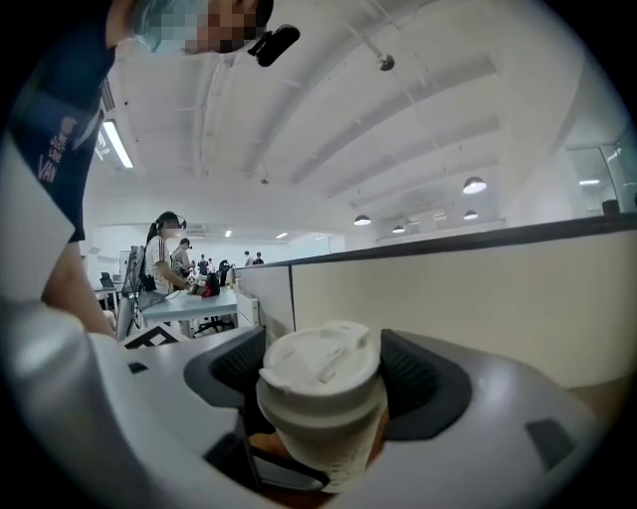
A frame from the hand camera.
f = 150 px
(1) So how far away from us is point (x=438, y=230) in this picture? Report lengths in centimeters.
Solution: 477.8 centimeters
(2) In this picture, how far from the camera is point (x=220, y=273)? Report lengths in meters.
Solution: 2.115 meters
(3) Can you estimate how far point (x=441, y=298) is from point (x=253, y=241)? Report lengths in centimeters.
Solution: 556.7 centimeters
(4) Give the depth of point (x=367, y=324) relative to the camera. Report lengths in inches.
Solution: 14.0 inches
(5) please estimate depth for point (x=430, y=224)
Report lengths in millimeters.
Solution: 4876 millimeters
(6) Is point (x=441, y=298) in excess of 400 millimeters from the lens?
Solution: no
